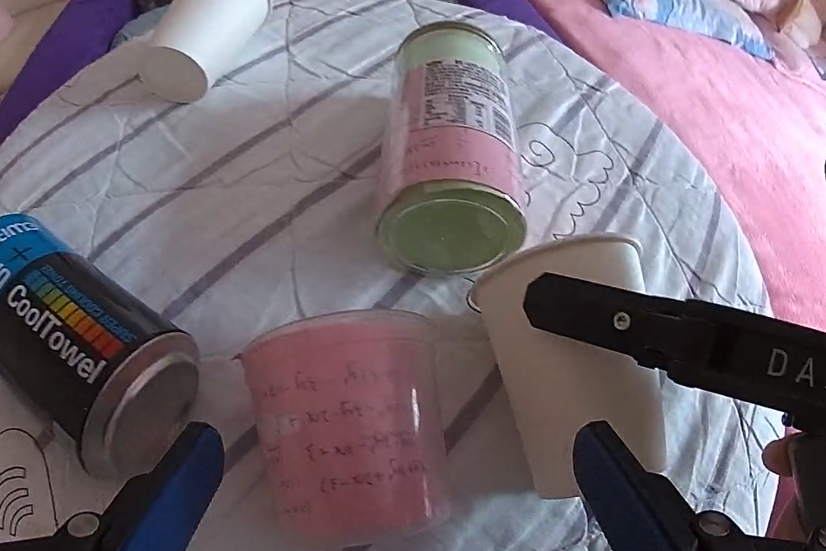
What distance is the white paper cup seen at (222, 4) from the camera at, in cm? Roughly is fine. Just the number.

25

Depth check: which is nearer the camera, the green-and-pink can or the pink plastic cup seen at (344, 387)?

pink plastic cup

Does the width of the green-and-pink can exceed 3.2 centimeters? Reply YES or NO.

YES

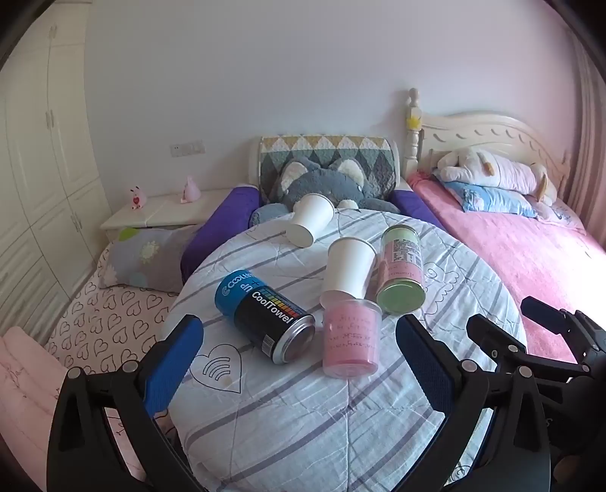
What distance is the white paper cup seen at (314, 210) from the camera at, in cm? Roughly is fine. Just the number.

41

Does the width of the white paper cup seen at (314, 210) exceed 3.3 centimeters? Reply YES or NO.

YES

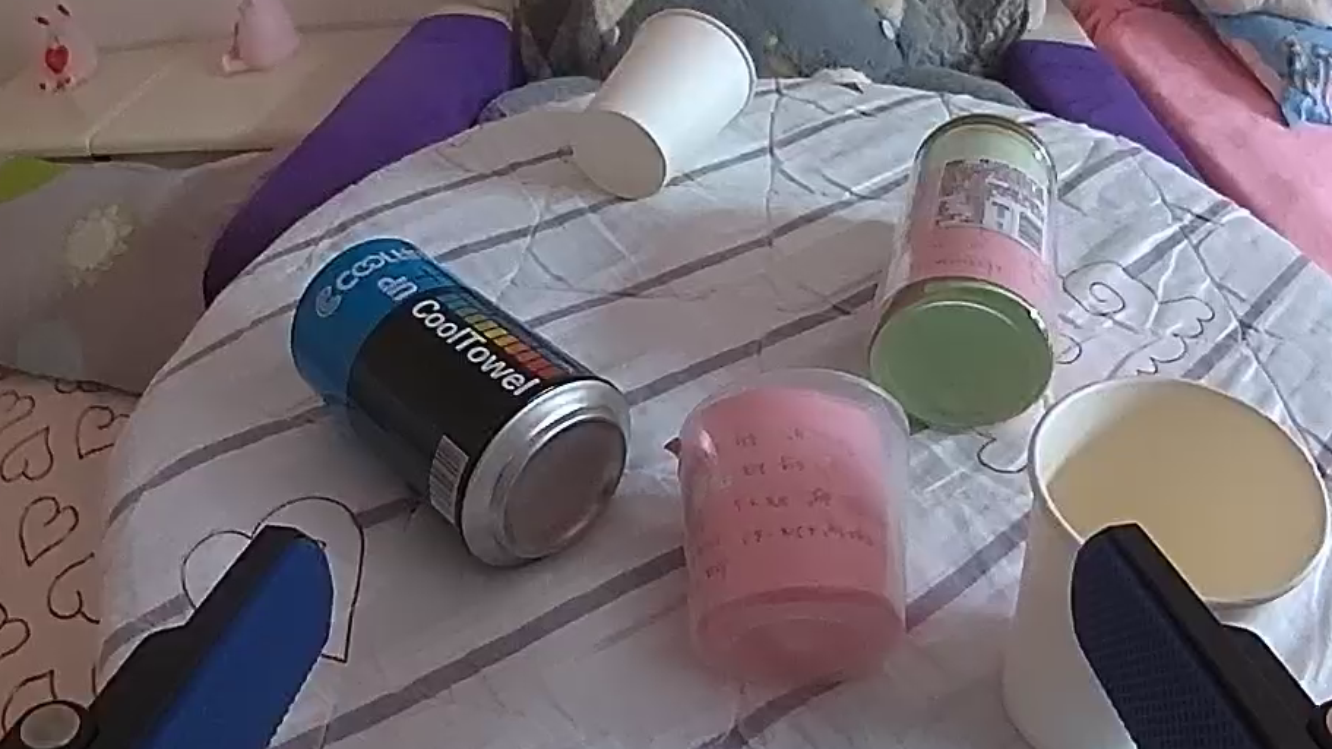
What distance is the pink plastic cup seen at (791, 463) from the camera at, in cm? Roughly is fine. Just the number.

23

Does the width of the pink plastic cup seen at (791, 463) exceed 10 centimeters? Reply YES or NO.

NO

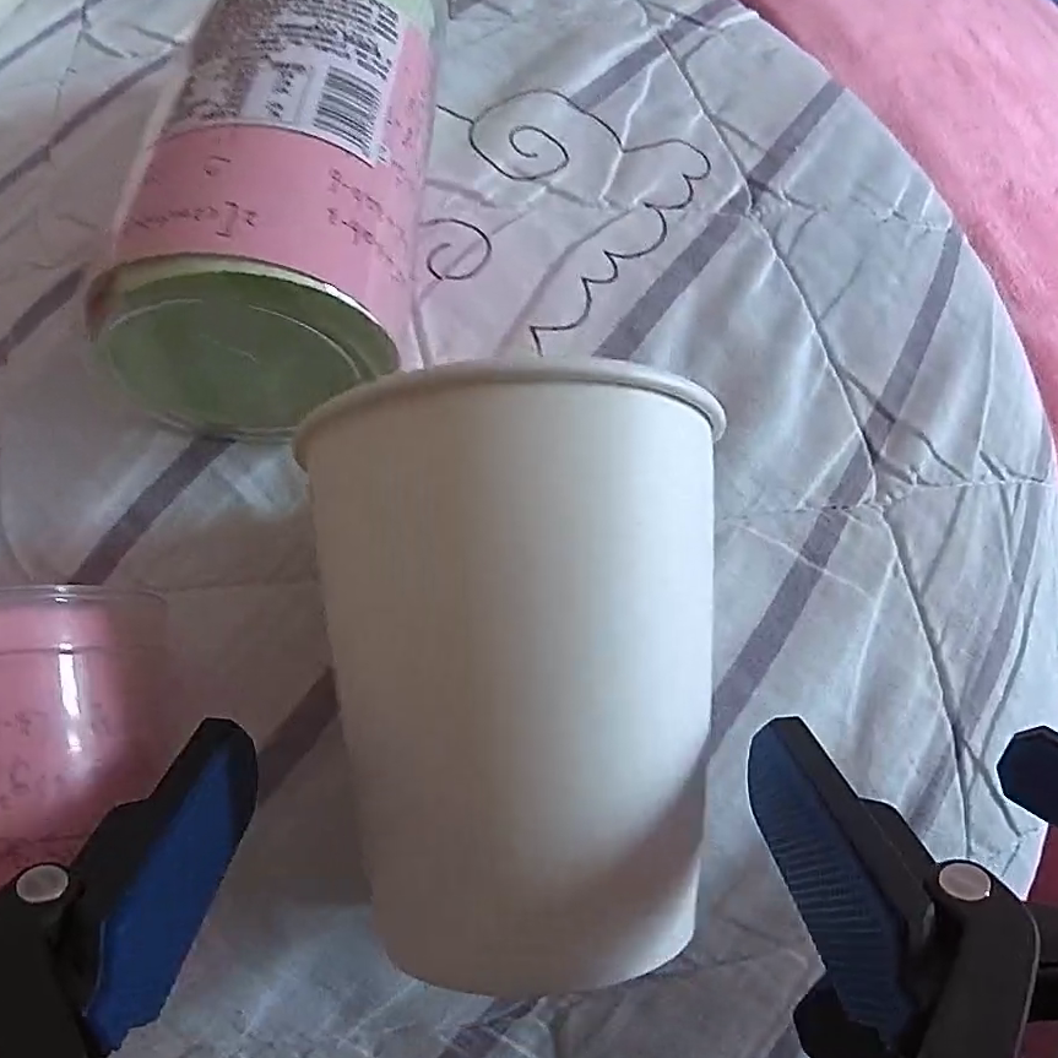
What distance is the green-and-pink can from the camera at, in cm? Roughly is fine. Just the number.

12

